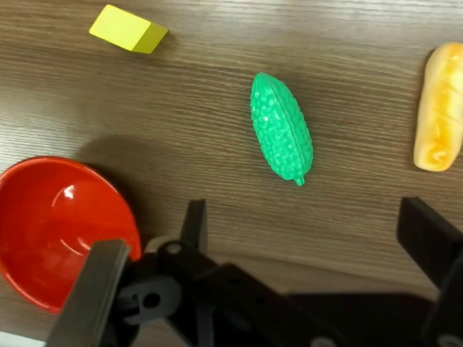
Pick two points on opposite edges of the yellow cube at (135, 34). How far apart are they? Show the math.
Real span ≈ 5.5 cm
Opposite edges: (97, 18), (158, 44)
Span in pixels = sqrt((158 - 97)^2 + (44 - 18)^2) = 66 px
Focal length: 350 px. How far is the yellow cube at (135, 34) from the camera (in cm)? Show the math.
Depth = focal length * real span / span in pixels = 350 * 5.5 / 66 = 29.2 cm
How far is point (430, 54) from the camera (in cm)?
28.4
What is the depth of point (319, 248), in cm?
34.2
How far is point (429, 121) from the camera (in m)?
0.278
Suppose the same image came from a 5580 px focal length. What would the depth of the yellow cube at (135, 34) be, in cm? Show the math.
Depth = focal length * real span / span in pixels = 5580 * 5.5 / 66 = 465.0 cm
